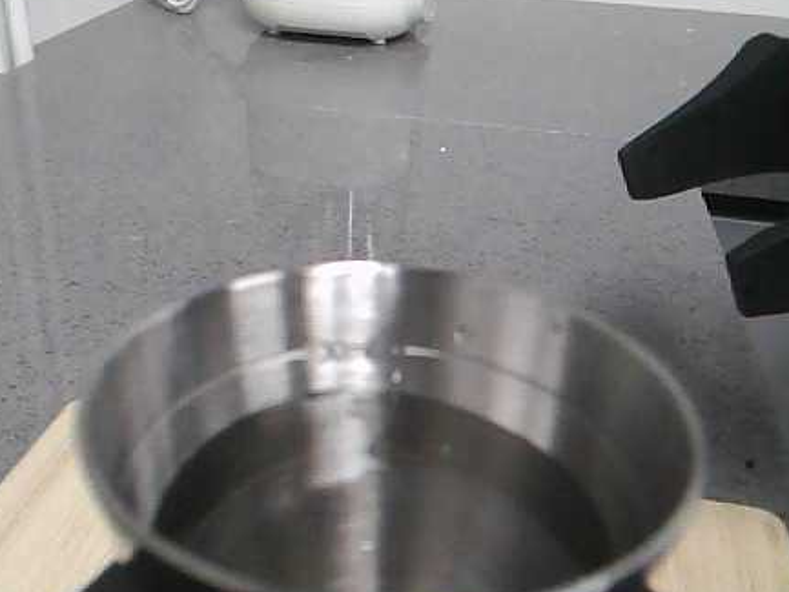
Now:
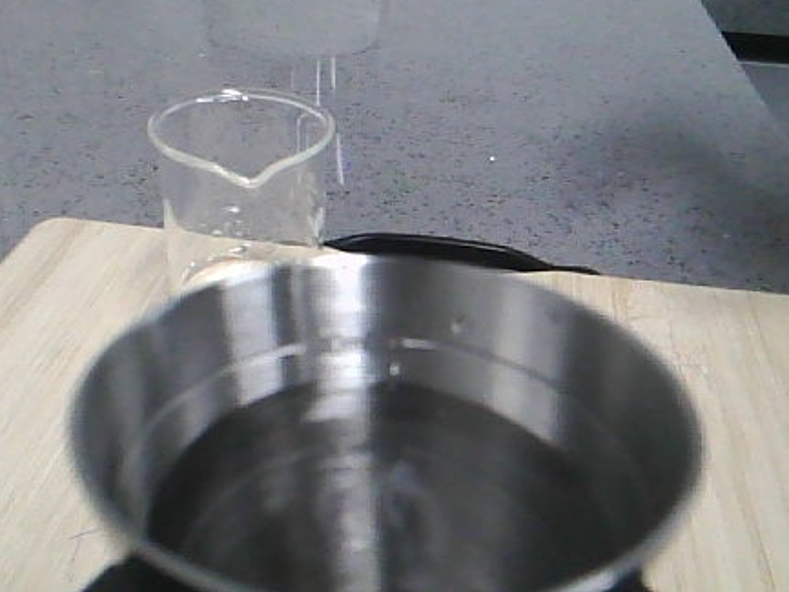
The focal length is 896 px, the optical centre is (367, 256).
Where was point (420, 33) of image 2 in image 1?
[427, 202]
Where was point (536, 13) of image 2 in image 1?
[537, 182]
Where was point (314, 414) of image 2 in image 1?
moved
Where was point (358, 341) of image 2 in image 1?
moved
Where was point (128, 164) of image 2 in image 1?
hidden
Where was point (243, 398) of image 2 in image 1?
moved
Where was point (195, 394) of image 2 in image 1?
moved
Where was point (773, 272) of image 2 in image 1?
[711, 466]
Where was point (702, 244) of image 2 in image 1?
hidden
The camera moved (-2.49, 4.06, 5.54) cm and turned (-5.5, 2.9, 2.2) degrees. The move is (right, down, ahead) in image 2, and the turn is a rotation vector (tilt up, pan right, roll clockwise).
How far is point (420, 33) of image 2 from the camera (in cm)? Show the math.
Match in image 1: (427, 202)
Lens distortion: small
With the camera's turn undone = (427, 202) rotated by (5.5, -2.9, -2.2) degrees = (378, 114)
Disparity in y = 114 - 33 = 81 px
Pixels from centre = 114 - 256 = -142 px
Depth = (focal length * move down - pixels from centre * move ahead) / disparity = (896 * 4.06 - (-142) * 5.54) / 81 = (3637.76 - (-786.68)) / 81 = 4424.44 / 81 = 54.6 cm
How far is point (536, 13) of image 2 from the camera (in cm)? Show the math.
Match in image 1: (537, 182)
Lens distortion: small
With the camera's turn undone = (537, 182) rotated by (5.5, -2.9, -2.2) degrees = (488, 90)
Disparity in y = 90 - 13 = 77 px
Pixels from centre = 90 - 256 = -166 px
Depth = (focal length * move down - pixels from centre * move ahead) / disparity = (896 * 4.06 - (-166) * 5.54) / 77 = (3637.76 - (-919.64)) / 77 = 4557.4 / 77 = 59.2 cm
